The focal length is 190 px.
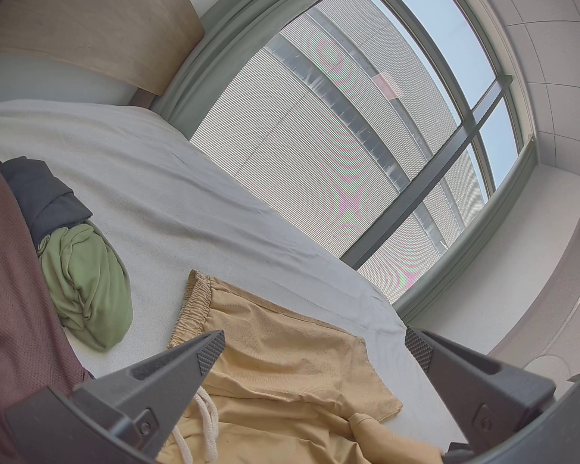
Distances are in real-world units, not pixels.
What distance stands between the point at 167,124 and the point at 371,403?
4.046ft

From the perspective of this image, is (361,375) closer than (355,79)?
Yes

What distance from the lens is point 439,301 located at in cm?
157.1

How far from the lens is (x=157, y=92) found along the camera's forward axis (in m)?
0.703

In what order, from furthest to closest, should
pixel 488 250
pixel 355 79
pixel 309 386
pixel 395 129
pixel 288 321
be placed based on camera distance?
pixel 488 250, pixel 395 129, pixel 355 79, pixel 288 321, pixel 309 386

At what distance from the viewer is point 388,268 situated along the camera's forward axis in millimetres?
1487

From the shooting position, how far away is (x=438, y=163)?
3.922 ft

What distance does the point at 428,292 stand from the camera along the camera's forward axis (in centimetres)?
152.5

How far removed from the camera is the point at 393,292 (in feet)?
5.310

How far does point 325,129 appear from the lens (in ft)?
3.559

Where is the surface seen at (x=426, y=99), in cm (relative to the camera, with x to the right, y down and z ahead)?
(99.6, -101.4, 106.3)

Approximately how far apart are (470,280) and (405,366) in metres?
1.658

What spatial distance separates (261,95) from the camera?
94.9 cm

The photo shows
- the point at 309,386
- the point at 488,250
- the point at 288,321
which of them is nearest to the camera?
the point at 309,386

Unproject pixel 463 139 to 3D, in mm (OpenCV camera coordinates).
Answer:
(1368, -761, 1092)

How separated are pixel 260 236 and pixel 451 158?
153.3 cm

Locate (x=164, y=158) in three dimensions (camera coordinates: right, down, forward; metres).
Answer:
(-0.387, -0.223, 0.522)

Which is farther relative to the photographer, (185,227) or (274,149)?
(274,149)

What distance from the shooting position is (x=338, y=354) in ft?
1.166

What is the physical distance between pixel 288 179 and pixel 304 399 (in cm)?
112.4

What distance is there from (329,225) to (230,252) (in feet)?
3.405

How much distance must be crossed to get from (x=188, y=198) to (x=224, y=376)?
424mm

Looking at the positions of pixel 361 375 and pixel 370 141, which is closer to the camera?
pixel 361 375
